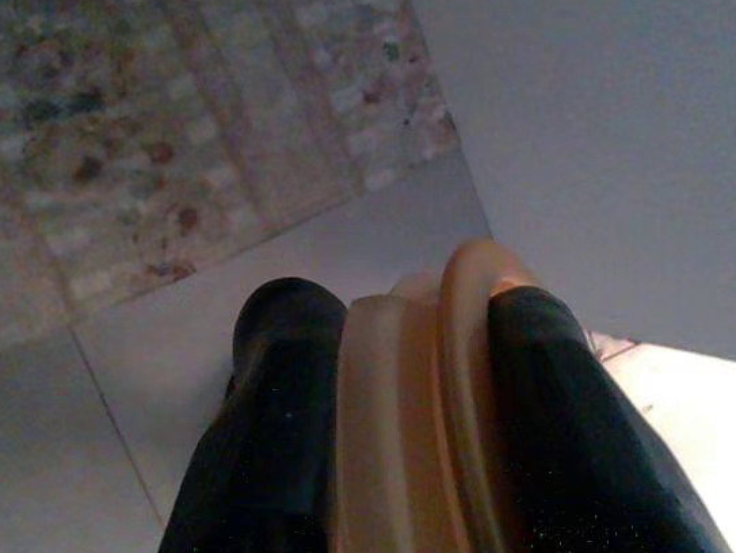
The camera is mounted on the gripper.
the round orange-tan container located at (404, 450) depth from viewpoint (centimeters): 6.4
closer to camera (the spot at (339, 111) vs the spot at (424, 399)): spot at (424, 399)
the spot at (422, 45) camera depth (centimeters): 67.5
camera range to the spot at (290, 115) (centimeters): 64.9
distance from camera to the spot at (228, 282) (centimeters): 64.4
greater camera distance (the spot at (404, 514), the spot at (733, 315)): spot at (733, 315)
